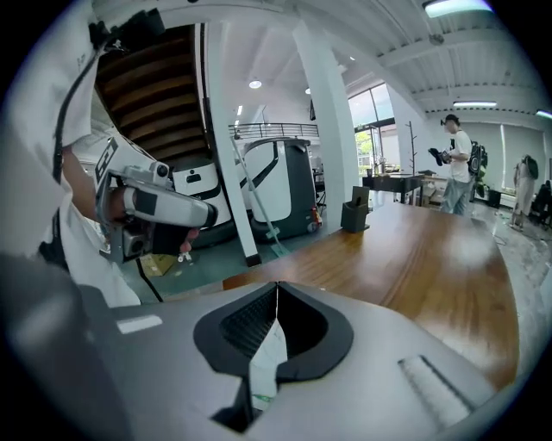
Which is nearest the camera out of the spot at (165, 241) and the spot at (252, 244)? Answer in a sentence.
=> Depth-wise, of the spot at (165, 241) and the spot at (252, 244), the nearer is the spot at (165, 241).
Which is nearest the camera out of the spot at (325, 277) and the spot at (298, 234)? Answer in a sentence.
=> Depth-wise, of the spot at (325, 277) and the spot at (298, 234), the nearer is the spot at (325, 277).
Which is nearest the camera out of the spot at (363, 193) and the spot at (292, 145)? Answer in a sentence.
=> Depth-wise, of the spot at (363, 193) and the spot at (292, 145), the nearer is the spot at (363, 193).
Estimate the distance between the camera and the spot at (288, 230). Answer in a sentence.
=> The range from the camera to the spot at (288, 230) is 52.9 inches.
